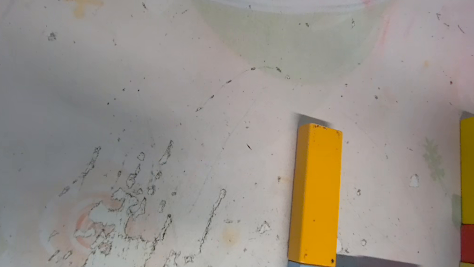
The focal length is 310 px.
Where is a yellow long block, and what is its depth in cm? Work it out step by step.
Position in the image: (318, 152)
Opposite edges: (292, 193), (339, 196)
Span in pixels = sqrt((339 - 292)**2 + (196 - 193)**2) = 47 px
Physical span ~ 3.2 cm
Depth = focal length * physical span / span in pixels = 310 * 3.2 / 47 = 21.1 cm
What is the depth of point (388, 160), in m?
0.258
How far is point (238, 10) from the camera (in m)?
0.232
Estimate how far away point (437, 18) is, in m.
0.302
